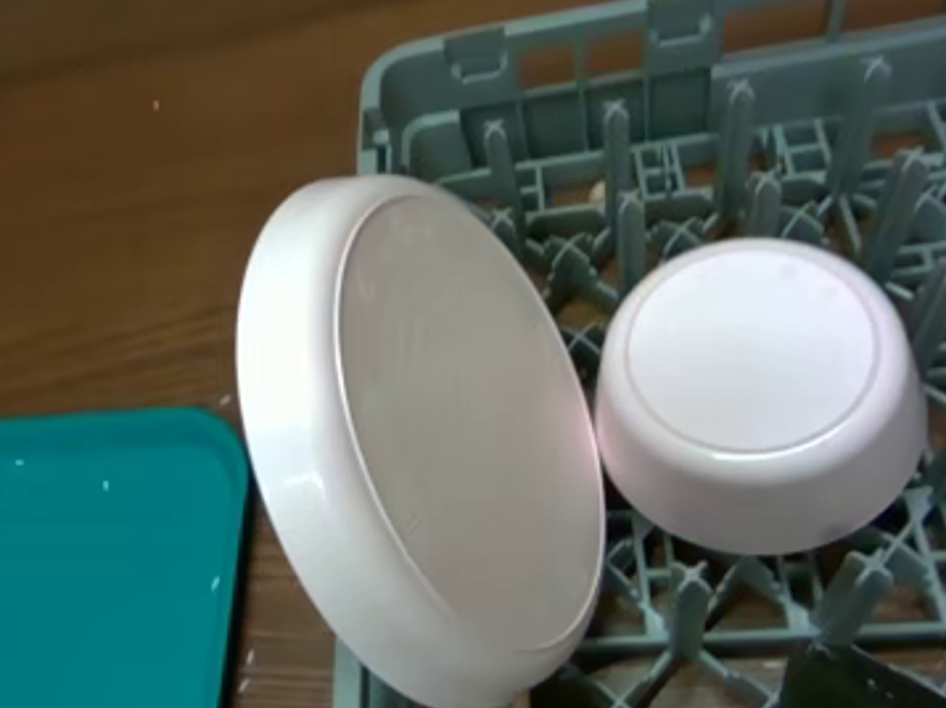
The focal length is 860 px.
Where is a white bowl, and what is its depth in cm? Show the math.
Pixel: (759, 384)
Edge pixels: (761, 241), (761, 553)
Size in the image = 553 - 241 = 312 px
True size ≈ 11.0 cm
Distance = focal length · true size / size in the image = 860 · 11.0 / 312 = 30.3 cm
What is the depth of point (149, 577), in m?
0.418
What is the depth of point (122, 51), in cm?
65.9
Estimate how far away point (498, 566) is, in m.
0.255
